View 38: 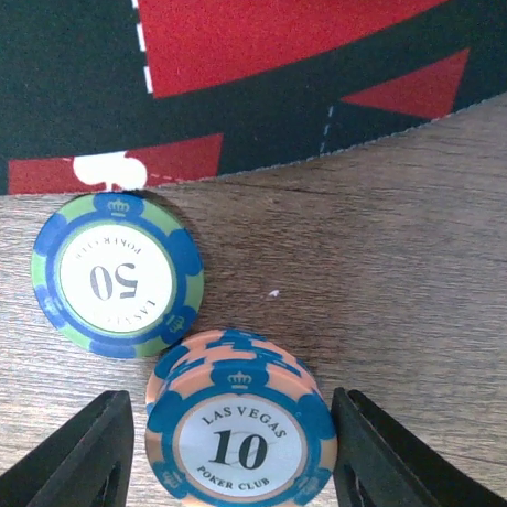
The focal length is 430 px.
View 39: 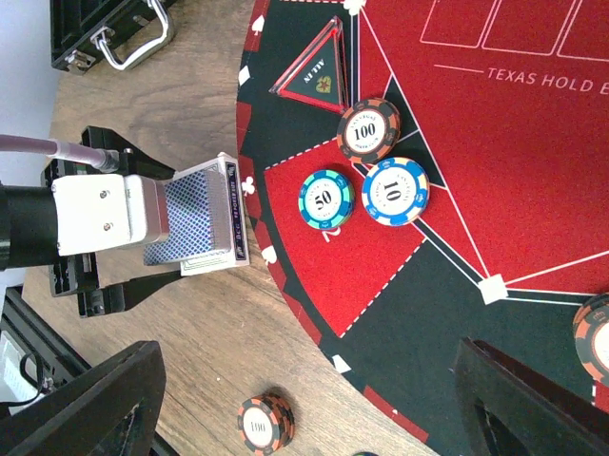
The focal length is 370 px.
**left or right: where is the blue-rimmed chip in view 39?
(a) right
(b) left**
a

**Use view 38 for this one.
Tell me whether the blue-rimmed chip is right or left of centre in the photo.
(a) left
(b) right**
a

